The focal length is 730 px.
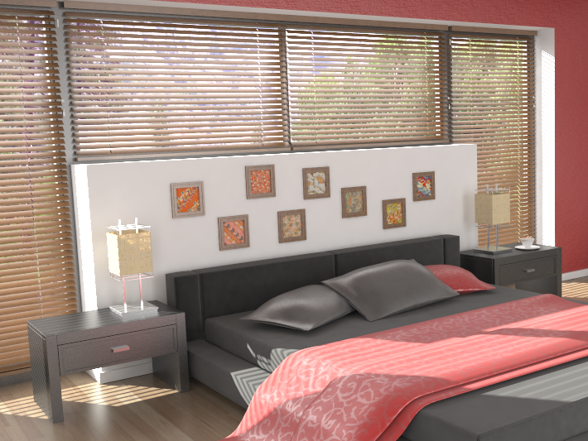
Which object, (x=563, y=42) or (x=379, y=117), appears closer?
(x=379, y=117)

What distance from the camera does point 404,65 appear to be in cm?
539

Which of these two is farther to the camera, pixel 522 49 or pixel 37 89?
pixel 522 49

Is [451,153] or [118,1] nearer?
[118,1]

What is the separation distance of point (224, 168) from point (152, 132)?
0.48 metres

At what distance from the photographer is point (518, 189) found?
6090mm

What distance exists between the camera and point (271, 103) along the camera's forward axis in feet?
16.0

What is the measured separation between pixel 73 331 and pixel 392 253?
7.16 feet

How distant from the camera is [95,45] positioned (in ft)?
13.8

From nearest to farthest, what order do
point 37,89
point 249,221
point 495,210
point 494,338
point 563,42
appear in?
point 494,338 < point 37,89 < point 249,221 < point 495,210 < point 563,42

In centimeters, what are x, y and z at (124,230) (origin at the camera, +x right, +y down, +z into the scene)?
(-91, 5, 394)

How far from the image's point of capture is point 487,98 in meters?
5.86

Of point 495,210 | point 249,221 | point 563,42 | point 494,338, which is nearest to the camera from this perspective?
point 494,338

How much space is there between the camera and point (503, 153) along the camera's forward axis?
239 inches

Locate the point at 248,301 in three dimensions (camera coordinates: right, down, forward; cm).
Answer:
(-27, 47, 429)

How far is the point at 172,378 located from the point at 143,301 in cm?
45

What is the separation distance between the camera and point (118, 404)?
12.2 feet

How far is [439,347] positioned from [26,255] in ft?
7.63

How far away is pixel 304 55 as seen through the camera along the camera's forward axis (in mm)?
4908

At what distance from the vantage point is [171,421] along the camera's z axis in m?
3.44

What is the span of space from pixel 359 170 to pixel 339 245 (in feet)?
1.71

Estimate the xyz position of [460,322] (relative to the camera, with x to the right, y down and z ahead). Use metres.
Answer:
(0.83, 0.51, 3.67)

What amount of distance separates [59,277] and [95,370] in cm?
56
